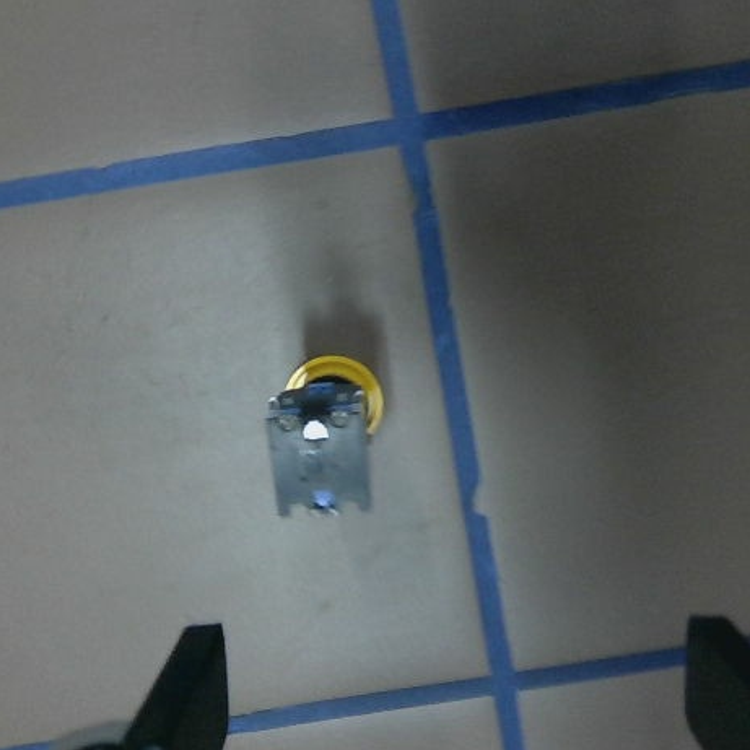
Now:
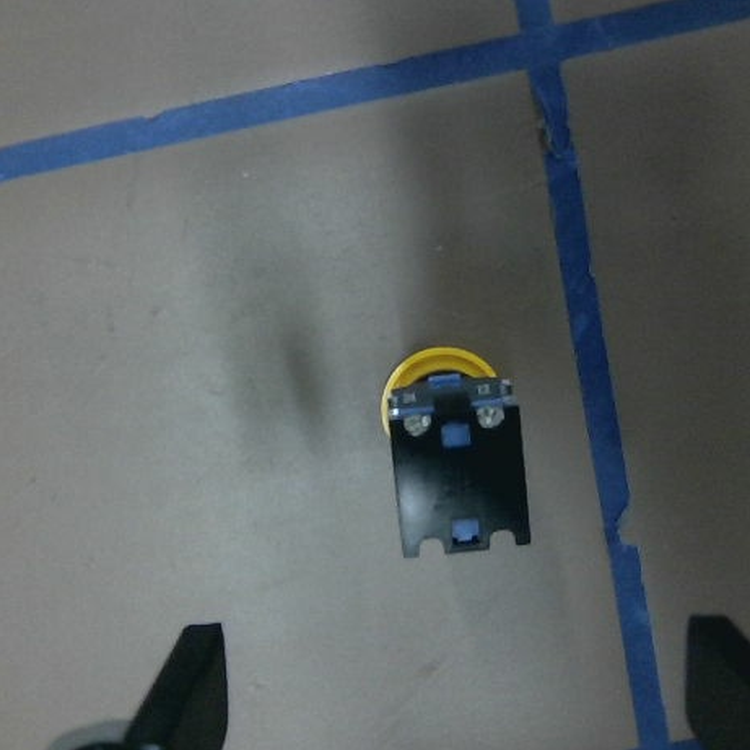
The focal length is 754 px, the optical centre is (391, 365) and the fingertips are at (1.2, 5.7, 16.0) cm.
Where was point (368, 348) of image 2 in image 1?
[274, 354]
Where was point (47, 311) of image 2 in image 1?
[18, 315]
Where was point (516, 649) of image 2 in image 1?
[399, 594]
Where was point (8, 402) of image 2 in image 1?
out of view
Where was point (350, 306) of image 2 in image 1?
[260, 321]
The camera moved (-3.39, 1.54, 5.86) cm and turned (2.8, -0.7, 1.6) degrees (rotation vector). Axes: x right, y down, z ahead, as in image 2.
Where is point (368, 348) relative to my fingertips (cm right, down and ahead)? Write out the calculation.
In image 1: (274, 354)
Lens distortion: small
With the camera's turn undone = (274, 354) rotated by (-2.8, 0.7, -1.6) degrees = (284, 394)
Disparity in x = 284 - 368 = -84 px
Pixels from centre = 284 - 391 = -107 px
Depth = (focal length * move right - pixels from centre * move ahead) / disparity = (754 * (-3.39) - (-107) * 5.86) / (-84) = (-2556.06 - (-627.02)) / (-84) = -1929.04 / (-84) = 23.0 cm
Right of the camera = (x - centre x) * depth / focal length = (368 - 391) * 23.0 / 754 = -0.7 cm
Down from the camera = (y - centre y) * depth / focal length = (348 - 365) * 23.0 / 754 = -0.5 cm
From the fingertips = (right, down, depth) - fingertips = (-0.7, -0.5, 23.0) - (1.2, 5.7, 16.0) = (-1.9, -6.2, 7.0) cm
Between the fingers? no
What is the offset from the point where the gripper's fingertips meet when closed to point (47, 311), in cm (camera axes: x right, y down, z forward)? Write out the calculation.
In image 1: (18, 315)
Lens distortion: small
With the camera's turn undone = (18, 315) rotated by (-2.8, 0.7, -1.6) degrees = (29, 362)
Disparity in y = 362 - 311 = 51 px
Pixels from centre = 362 - 365 = -3 px
Depth = (focal length * move down - pixels from centre * move ahead) / disparity = (754 * 1.54 - (-3) * 5.86) / 51 = (1161.16 - (-17.58)) / 51 = 1178.74 / 51 = 23.1 cm
Right of the camera = (x - centre x) * depth / focal length = (47 - 391) * 23.1 / 754 = -10.5 cm
Down from the camera = (y - centre y) * depth / focal length = (311 - 365) * 23.1 / 754 = -1.7 cm
From the fingertips = (right, down, depth) - fingertips = (-10.5, -1.7, 23.1) - (1.2, 5.7, 16.0) = (-11.7, -7.4, 7.1) cm
Between the fingers? no
